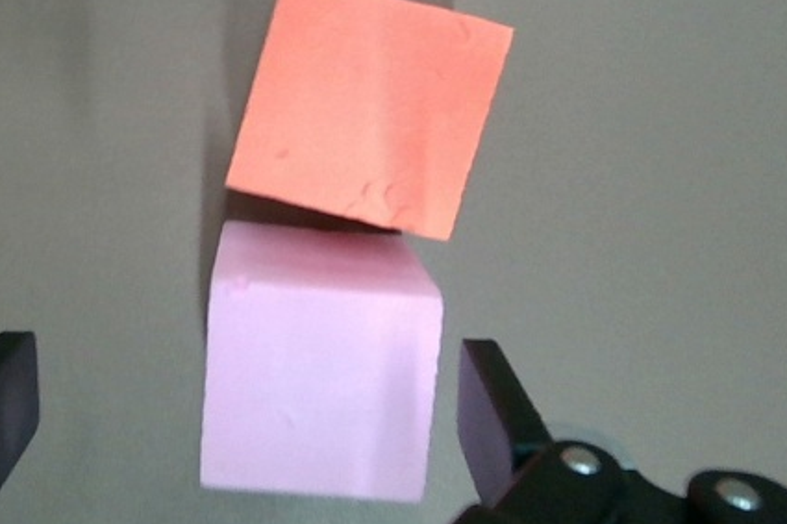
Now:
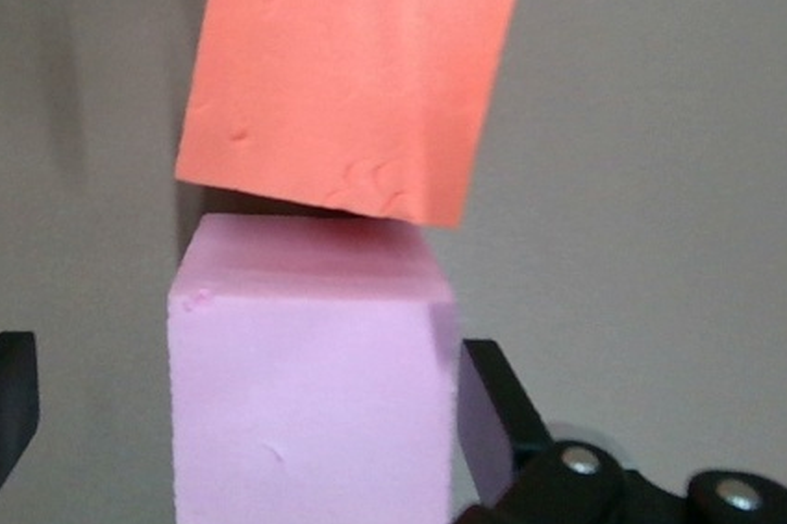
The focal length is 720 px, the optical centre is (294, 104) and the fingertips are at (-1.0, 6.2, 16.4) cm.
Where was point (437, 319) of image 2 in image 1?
[428, 312]
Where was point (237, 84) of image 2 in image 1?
[283, 113]
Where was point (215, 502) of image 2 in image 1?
[236, 457]
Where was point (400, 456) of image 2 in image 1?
[390, 425]
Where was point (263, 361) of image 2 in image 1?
[285, 340]
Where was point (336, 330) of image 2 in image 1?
[344, 317]
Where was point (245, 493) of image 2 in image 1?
[261, 451]
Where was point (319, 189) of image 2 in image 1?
[342, 201]
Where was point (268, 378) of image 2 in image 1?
[288, 354]
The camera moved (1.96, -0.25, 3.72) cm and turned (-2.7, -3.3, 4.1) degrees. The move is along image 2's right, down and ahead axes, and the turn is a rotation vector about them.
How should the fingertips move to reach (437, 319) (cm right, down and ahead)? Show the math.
Match in image 1: (428, 312)
Lens distortion: small
With the camera's turn undone = (428, 312) rotated by (2.7, 3.3, -4.1) degrees = (483, 267)
Shift in y = 267 - 319 = -52 px
Pixels from centre = 267 - 104 = 163 px
Depth = (focal length * move down - pixels from centre * move ahead) / shift = (720 * (-0.25) - 163 * 3.72) / (-52) = (-180 - 606.36) / (-52) = -786.36 / (-52) = 15.1 cm
Right of the camera = (x - centre x) * depth / focal length = (437 - 294) * 15.1 / 720 = 3.0 cm
Down from the camera = (y - centre y) * depth / focal length = (319 - 104) * 15.1 / 720 = 4.5 cm
From the fingertips = (right, down, depth) - fingertips = (3.0, 4.5, 15.1) - (-1.0, 6.2, 16.4) = (4.0, -1.7, -1.3) cm
Would closing now pinch that exact spot? maybe
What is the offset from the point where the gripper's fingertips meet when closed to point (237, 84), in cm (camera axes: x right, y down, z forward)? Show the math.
Match in image 1: (283, 113)
Lens distortion: small
With the camera's turn undone = (283, 113) rotated by (2.7, 3.3, -4.1) degrees = (324, 78)
Shift in x = 324 - 237 = 87 px
Pixels from centre = 324 - 294 = 30 px
Depth = (focal length * move right - pixels from centre * move ahead) / shift = (720 * 1.96 - 30 * 3.72) / 87 = (1411.2 - 111.6) / 87 = 1299.6 / 87 = 14.9 cm
Right of the camera = (x - centre x) * depth / focal length = (237 - 294) * 14.9 / 720 = -1.2 cm
Down from the camera = (y - centre y) * depth / focal length = (84 - 104) * 14.9 / 720 = -0.4 cm
From the fingertips = (right, down, depth) - fingertips = (-1.2, -0.4, 14.9) - (-1.0, 6.2, 16.4) = (-0.2, -6.6, -1.5) cm
Would closing now pinch that exact spot? no
